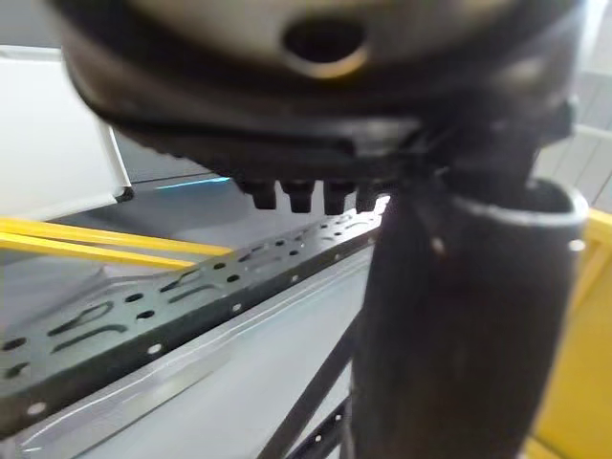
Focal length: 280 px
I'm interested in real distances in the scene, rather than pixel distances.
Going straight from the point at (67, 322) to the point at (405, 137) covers 20.7 cm.
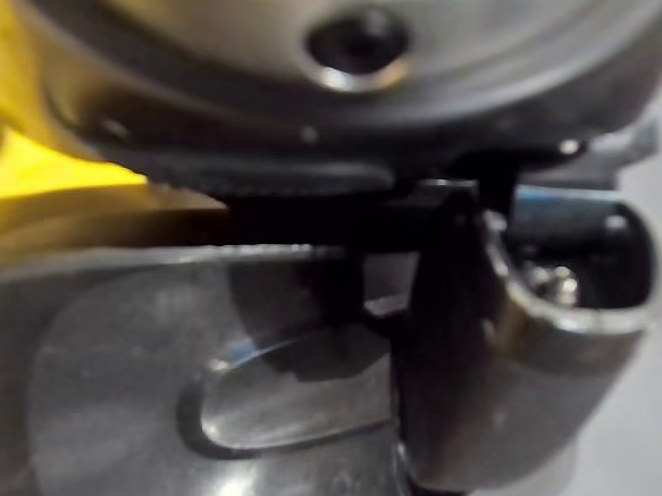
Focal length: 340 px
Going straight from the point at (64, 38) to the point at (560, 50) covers 6.2 cm.
